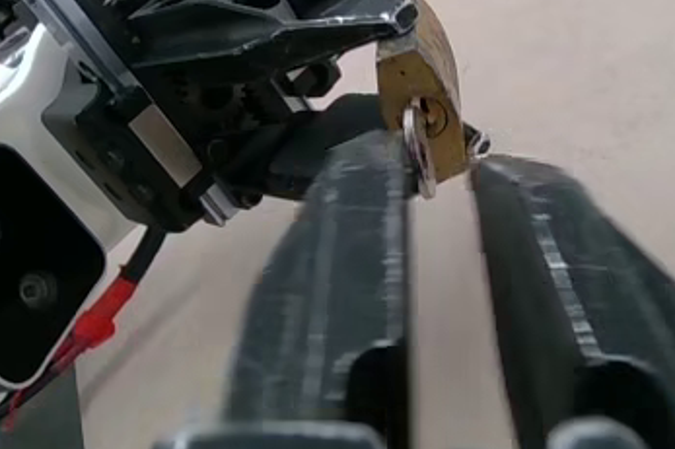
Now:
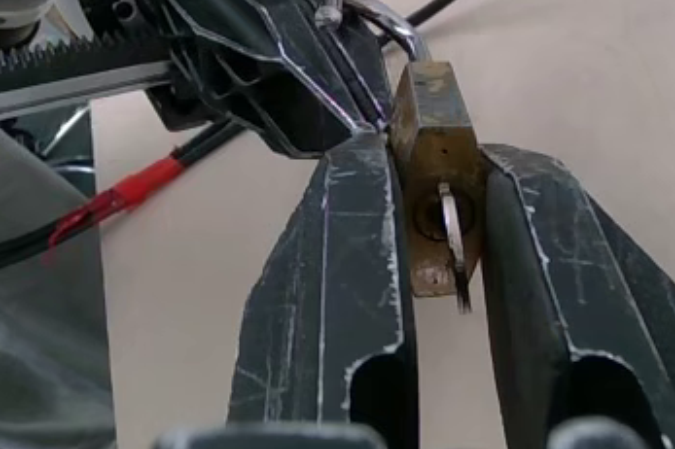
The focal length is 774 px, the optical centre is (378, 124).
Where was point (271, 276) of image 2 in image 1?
on the gripper
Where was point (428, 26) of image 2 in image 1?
hidden
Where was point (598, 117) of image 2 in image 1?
hidden
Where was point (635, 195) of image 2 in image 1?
hidden
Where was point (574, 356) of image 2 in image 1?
on the gripper
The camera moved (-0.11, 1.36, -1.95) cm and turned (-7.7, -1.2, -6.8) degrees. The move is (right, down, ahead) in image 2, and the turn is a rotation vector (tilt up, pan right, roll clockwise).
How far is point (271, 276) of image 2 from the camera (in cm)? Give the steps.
In image 1: it moves with the camera, so can't triangulate
Estimated depth ≈ 7.0 cm
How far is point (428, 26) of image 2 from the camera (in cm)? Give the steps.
In image 1: hidden, so can't triangulate
Estimated depth ≈ 32.0 cm
